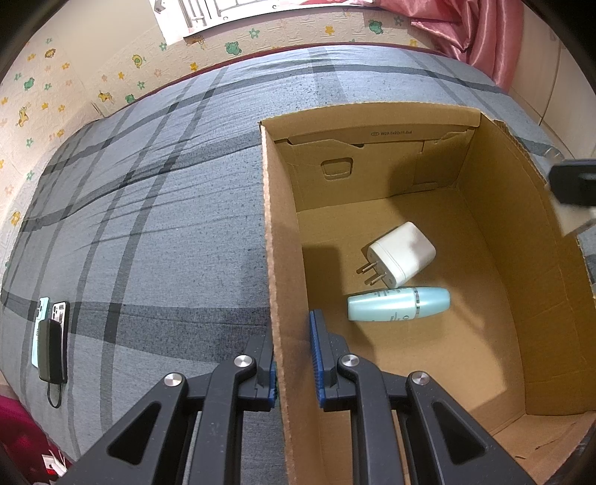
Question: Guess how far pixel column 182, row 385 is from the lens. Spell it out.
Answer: six centimetres

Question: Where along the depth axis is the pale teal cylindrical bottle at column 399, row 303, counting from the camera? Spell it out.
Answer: sixteen centimetres

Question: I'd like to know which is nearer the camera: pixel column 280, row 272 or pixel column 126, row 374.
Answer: pixel column 280, row 272

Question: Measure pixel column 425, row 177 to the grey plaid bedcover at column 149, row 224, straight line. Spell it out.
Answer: thirty-six centimetres

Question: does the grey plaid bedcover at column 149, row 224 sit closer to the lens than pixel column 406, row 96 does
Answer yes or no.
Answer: yes

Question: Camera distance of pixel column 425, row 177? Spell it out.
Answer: twenty-one centimetres

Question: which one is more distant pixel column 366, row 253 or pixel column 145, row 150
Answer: pixel column 145, row 150

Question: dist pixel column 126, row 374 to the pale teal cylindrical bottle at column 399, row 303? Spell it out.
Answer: twenty-nine centimetres

